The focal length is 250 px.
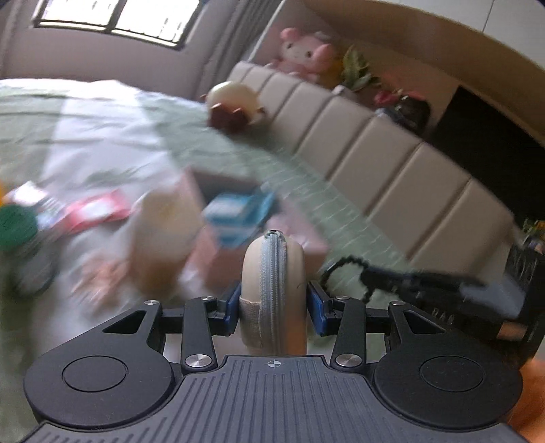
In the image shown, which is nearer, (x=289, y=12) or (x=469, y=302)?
(x=469, y=302)

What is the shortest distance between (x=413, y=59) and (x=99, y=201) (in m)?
1.604

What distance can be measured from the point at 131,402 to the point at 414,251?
742mm

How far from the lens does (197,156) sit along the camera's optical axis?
24.65 inches

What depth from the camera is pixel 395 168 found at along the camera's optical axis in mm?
685

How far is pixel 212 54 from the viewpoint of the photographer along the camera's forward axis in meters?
1.758

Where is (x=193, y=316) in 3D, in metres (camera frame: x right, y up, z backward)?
(-0.029, -0.033, -0.086)

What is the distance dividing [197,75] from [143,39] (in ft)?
1.948

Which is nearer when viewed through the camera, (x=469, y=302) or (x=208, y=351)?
(x=208, y=351)

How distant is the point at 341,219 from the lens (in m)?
0.676

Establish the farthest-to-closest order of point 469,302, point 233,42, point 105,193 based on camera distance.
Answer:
point 233,42 > point 105,193 > point 469,302

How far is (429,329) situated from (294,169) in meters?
0.823

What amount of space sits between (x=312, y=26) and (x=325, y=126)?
96.6 cm

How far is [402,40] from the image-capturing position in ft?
3.173

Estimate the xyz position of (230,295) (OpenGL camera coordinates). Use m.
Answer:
(-0.020, -0.032, -0.114)

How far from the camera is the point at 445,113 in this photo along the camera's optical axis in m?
0.913

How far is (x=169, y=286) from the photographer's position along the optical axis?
0.856 feet

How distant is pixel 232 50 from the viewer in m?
1.712

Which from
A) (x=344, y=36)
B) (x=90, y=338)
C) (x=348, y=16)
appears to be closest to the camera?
(x=90, y=338)

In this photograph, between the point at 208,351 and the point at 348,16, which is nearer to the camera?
the point at 208,351

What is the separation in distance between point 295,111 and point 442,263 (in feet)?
2.495

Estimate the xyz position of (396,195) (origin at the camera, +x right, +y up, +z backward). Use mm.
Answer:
(358, 91, -686)

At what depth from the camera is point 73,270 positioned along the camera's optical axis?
0.727ft
